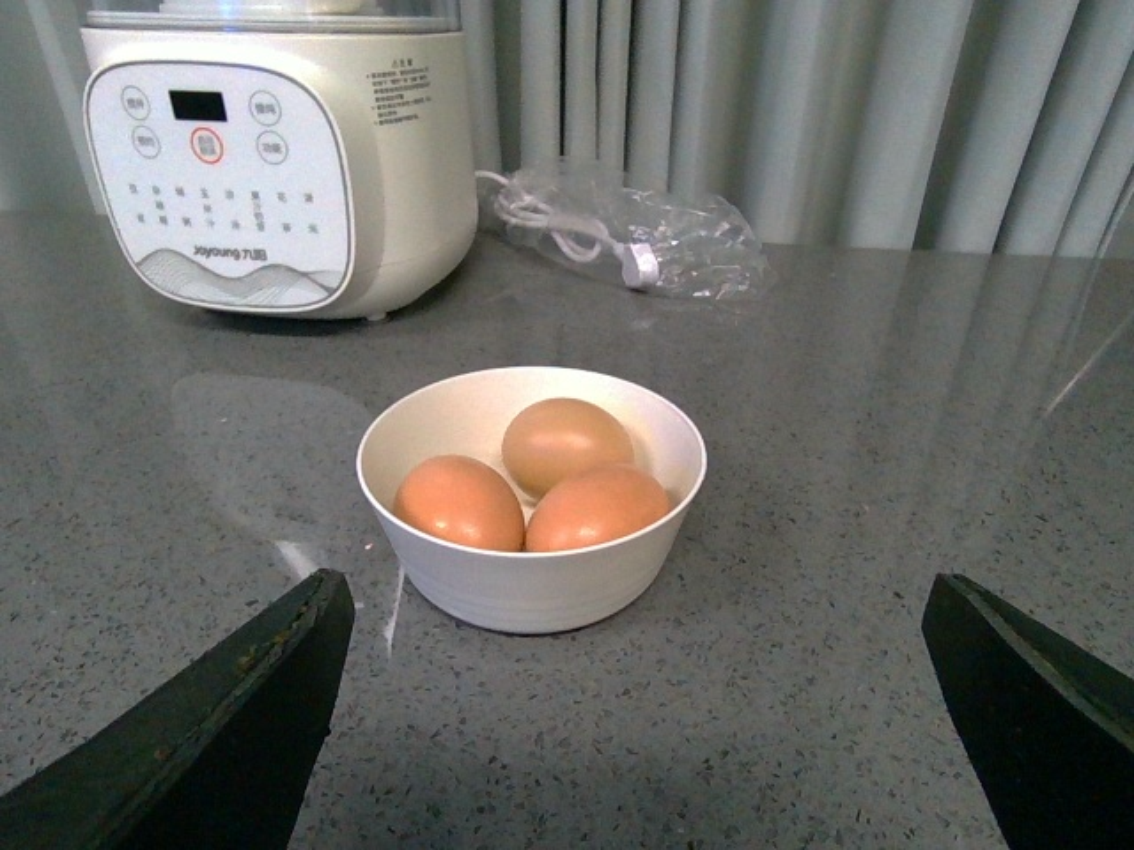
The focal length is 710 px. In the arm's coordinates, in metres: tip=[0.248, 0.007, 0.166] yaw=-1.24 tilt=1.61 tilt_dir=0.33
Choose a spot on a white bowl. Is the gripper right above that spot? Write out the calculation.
White bowl: at (505, 592)
Going straight down, the gripper lands: below the picture
Offset right in the picture ≈ -0.027 m
Offset up in the picture ≈ 0.083 m
Picture right, in the arm's axes = (cos(yaw), sin(yaw)) = (cos(-1.24), sin(-1.24)) = (0.325, -0.946)
Picture up, in the arm's axes = (-sin(yaw), cos(yaw)) = (0.946, 0.325)
Move = offset right × picture right + offset up × picture up = -0.027 × (0.325, -0.946) + 0.083 × (0.946, 0.325) = (0.070, 0.053) m
Target = tip + move = (0.248, 0.007) + (0.070, 0.053) = (0.318, 0.060) m
Length of the move = √(0.070² + 0.053²) = 0.088 m
Lined up (within 0.02 m)? 0.088 ≥ 0.02, so no
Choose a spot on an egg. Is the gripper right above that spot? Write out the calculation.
Egg: at (450, 496)
Going straight down, the gripper lands: below the picture
Offset right in the picture ≈ -0.048 m
Offset up in the picture ≈ 0.114 m
Picture right, in the arm's axes = (cos(yaw), sin(yaw)) = (cos(-1.24), sin(-1.24)) = (0.325, -0.946)
Picture up, in the arm's axes = (-sin(yaw), cos(yaw)) = (0.946, 0.325)
Move = offset right × picture right + offset up × picture up = -0.048 × (0.325, -0.946) + 0.114 × (0.946, 0.325) = (0.092, 0.082) m
Target = tip + move = (0.248, 0.007) + (0.092, 0.082) = (0.340, 0.089) m
Length of the move = √(0.092² + 0.082²) = 0.123 m
Lined up (within 0.02 m)? 0.123 ≥ 0.02, so no
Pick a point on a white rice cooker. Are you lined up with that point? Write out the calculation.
White rice cooker: at (280, 142)
Going straight down, the gripper lands: below the picture
Offset right in the picture ≈ -0.158 m
Offset up in the picture ≈ 0.312 m
Picture right, in the arm's axes = (cos(yaw), sin(yaw)) = (cos(-1.24), sin(-1.24)) = (0.325, -0.946)
Picture up, in the arm's axes = (-sin(yaw), cos(yaw)) = (0.946, 0.325)
Move = offset right × picture right + offset up × picture up = -0.158 × (0.325, -0.946) + 0.312 × (0.946, 0.325) = (0.244, 0.251) m
Target = tip + move = (0.248, 0.007) + (0.244, 0.251) = (0.492, 0.258) m
Length of the move = √(0.244² + 0.251²) = 0.350 m
Lined up (within 0.02 m)? 0.350 ≥ 0.02, so no
